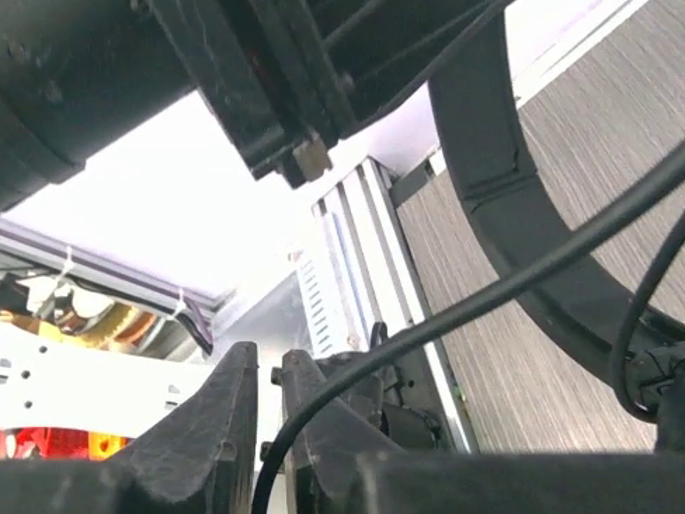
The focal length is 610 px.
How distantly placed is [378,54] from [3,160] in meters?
0.083

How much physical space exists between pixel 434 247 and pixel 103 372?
0.985ft

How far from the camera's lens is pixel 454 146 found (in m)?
0.173

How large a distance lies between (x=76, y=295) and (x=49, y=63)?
0.828 meters

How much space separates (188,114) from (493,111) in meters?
0.447

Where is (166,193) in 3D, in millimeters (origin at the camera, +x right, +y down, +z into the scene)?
(-187, -68, 632)

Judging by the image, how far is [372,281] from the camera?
0.580 m

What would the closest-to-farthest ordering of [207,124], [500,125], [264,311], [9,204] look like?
[9,204] < [500,125] < [207,124] < [264,311]

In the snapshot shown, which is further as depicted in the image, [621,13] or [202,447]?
[621,13]

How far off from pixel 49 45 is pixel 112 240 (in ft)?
1.957

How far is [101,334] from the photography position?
79.9 cm

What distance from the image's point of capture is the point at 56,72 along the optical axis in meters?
0.109

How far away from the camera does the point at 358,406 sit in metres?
0.364

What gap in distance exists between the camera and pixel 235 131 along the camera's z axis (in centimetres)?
11.8

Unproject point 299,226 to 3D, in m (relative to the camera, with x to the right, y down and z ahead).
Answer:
(-0.051, -0.034, 0.700)

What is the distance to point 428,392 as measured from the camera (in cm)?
48.1

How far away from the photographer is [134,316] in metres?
0.783

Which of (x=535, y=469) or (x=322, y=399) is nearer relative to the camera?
(x=535, y=469)

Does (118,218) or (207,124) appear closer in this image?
(207,124)

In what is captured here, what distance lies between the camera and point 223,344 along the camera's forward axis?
72.8 cm

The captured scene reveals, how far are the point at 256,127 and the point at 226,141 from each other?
0.499 meters

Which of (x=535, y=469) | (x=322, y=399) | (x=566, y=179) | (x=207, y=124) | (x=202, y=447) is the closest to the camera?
(x=535, y=469)

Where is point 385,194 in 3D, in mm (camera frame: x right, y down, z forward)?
(41, -62, 623)
